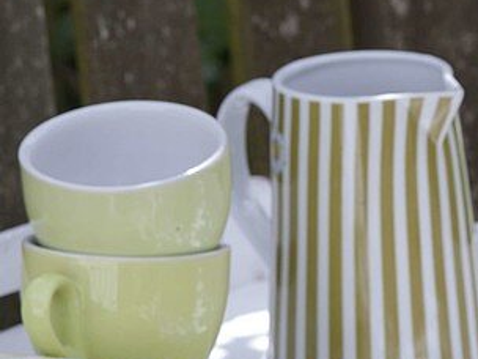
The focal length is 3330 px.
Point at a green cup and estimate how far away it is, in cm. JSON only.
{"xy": [126, 180], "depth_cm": 157.4}
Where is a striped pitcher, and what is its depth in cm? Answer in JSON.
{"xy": [365, 222], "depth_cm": 156.5}
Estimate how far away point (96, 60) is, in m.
1.90
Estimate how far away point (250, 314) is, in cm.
168.5
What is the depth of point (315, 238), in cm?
156.7
